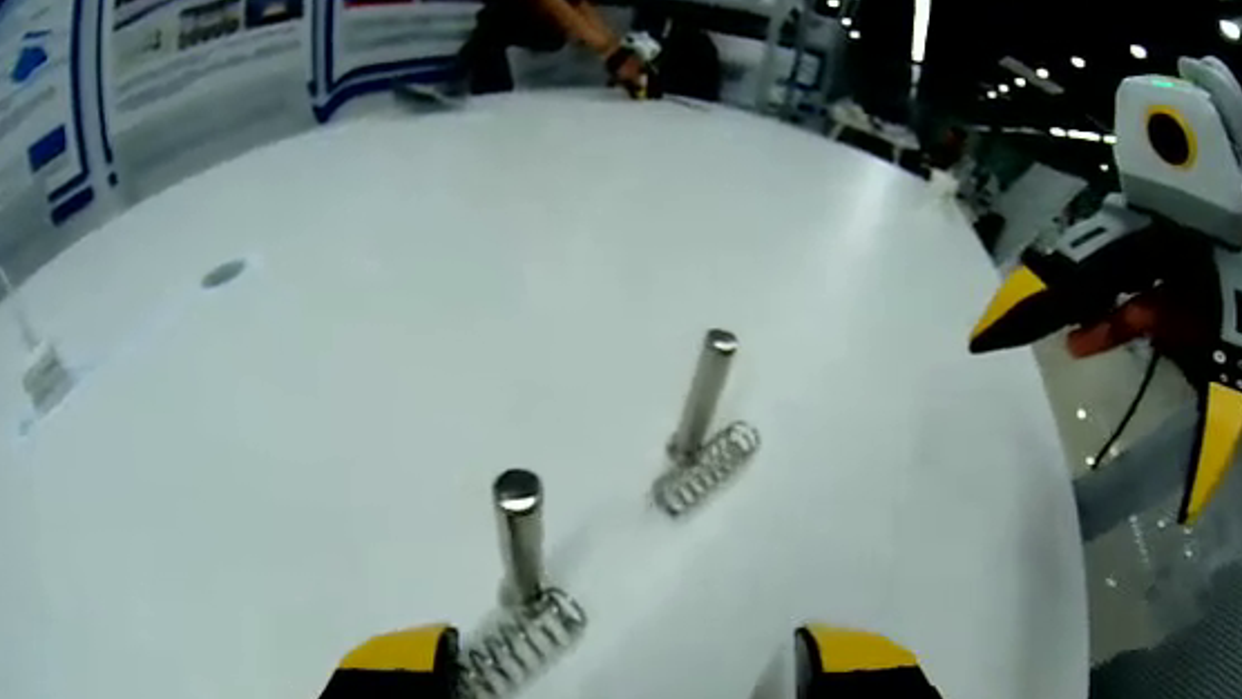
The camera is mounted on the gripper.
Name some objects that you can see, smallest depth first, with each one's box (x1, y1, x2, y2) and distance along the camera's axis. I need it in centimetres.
silver metal pin: [494, 469, 545, 607]; 10.1 cm
silver metal pin: [668, 328, 739, 465]; 15.8 cm
metal spring: [652, 422, 762, 516]; 17.7 cm
white storage bin: [710, 33, 795, 109]; 172.7 cm

